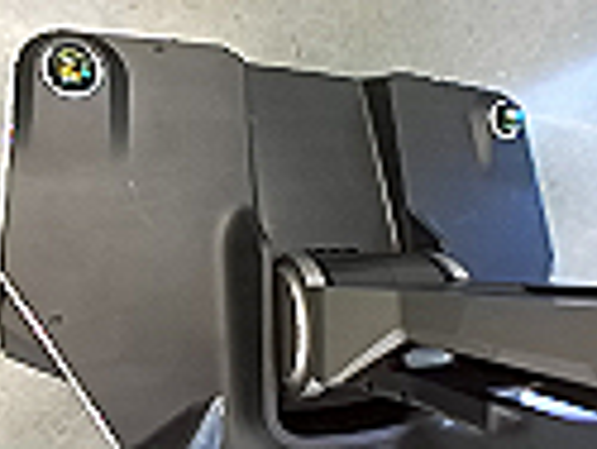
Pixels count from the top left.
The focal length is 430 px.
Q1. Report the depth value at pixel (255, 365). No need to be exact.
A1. 0.39m, roughly.

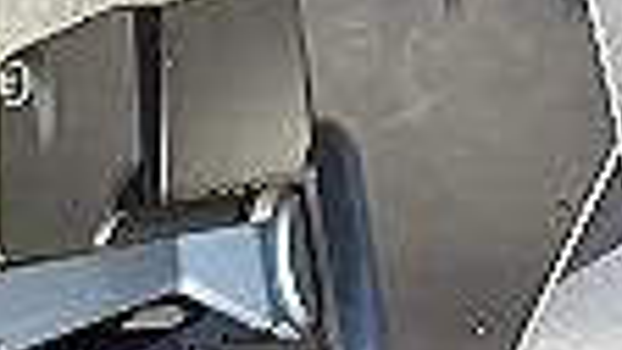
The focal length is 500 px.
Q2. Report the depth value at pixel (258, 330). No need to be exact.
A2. 0.34m, roughly.

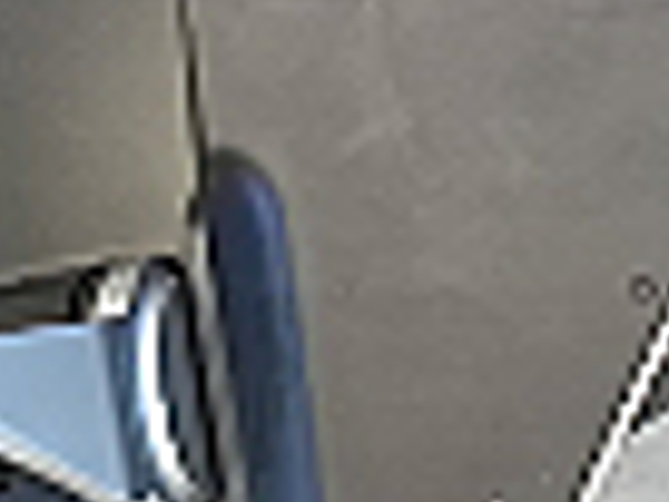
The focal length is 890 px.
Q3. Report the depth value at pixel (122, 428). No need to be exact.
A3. 0.34m, roughly.

